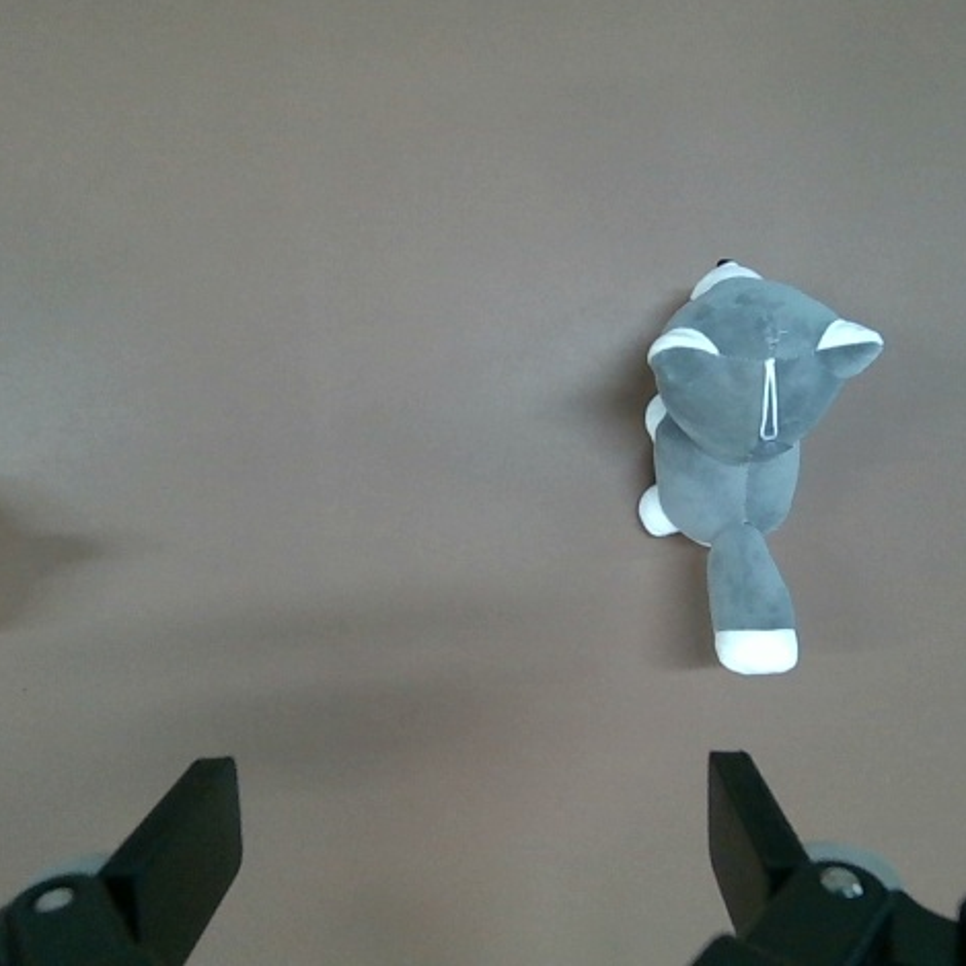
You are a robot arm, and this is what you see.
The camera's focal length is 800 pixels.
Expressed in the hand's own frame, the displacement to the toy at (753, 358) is 15 cm right, 9 cm up and 32 cm forward.
